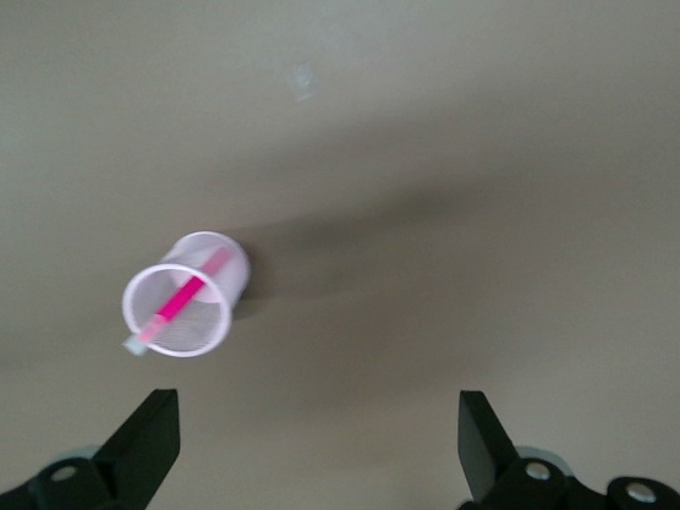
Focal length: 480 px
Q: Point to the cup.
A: (x=199, y=346)
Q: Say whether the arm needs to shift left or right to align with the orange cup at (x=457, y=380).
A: I can't spot any orange cup.
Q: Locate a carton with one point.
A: The camera can't see the carton from here.
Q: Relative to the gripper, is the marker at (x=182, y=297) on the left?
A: Yes.
